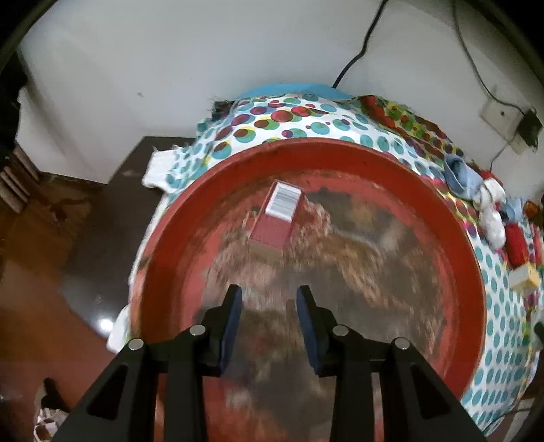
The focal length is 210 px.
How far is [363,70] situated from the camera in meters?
0.235

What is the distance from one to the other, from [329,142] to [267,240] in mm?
125

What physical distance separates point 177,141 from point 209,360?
1.778ft

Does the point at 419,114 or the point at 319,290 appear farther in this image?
the point at 419,114

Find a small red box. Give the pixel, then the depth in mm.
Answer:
[277,218], 161 mm

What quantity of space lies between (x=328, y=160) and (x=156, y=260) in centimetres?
19.3

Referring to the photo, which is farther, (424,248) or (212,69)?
(212,69)

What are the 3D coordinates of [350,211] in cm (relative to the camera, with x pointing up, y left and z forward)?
(2.3, -8.4, 20.2)

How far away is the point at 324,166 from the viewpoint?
0.217 meters

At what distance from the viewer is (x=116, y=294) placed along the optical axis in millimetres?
294

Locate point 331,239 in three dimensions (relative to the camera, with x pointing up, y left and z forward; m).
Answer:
(-0.005, -0.059, 0.187)

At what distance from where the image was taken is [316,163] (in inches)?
8.37

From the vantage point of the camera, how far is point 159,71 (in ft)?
0.993

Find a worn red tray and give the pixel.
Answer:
[452,238]

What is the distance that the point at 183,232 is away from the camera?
0.539 ft

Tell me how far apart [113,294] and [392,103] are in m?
0.605

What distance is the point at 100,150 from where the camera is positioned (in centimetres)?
59.9

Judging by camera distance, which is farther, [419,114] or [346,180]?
[419,114]

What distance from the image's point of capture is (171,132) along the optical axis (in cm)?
46.7
